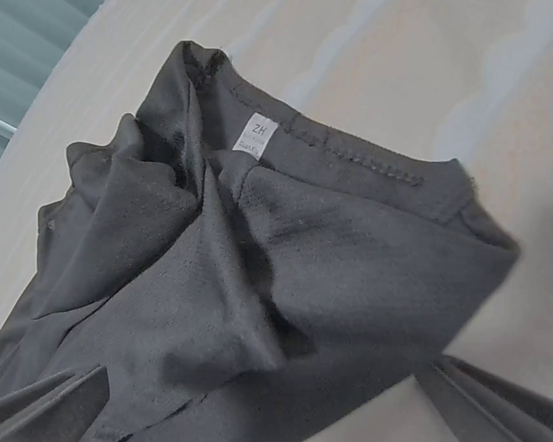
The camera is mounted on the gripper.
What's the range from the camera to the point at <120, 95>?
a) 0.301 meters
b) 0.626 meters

a)

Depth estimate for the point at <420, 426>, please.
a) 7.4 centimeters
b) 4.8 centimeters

a)

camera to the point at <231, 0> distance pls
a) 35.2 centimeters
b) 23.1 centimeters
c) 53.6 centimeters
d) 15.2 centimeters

b)

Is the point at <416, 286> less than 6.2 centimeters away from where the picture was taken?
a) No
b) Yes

a)

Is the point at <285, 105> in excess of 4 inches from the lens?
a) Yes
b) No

a)

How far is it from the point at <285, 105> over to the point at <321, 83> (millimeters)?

19 millimeters

